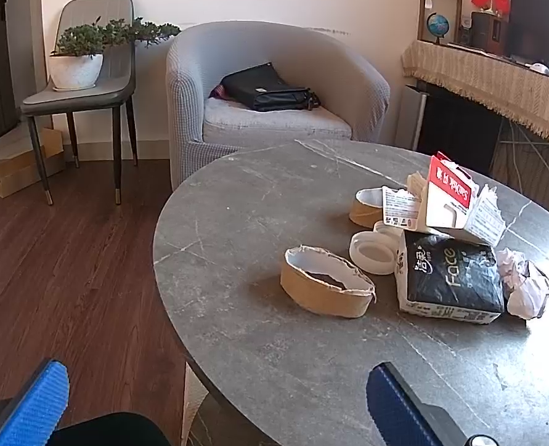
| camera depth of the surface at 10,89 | 2167 millimeters |
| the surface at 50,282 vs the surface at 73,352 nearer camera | The surface at 73,352 |
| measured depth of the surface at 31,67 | 2187 millimeters |
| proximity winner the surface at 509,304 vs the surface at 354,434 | The surface at 354,434 |
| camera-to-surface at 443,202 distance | 238 millimeters |
